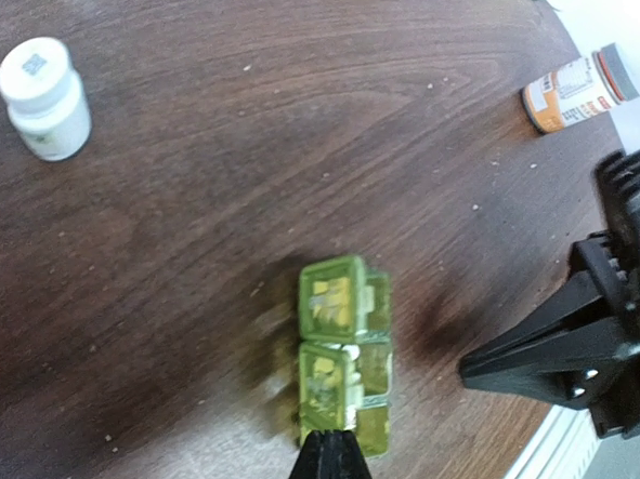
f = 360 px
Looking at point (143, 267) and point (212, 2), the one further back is point (212, 2).
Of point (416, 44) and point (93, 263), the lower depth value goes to point (93, 263).
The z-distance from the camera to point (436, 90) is 23.7 cm.
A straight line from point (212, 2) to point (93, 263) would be 15.5 cm long.
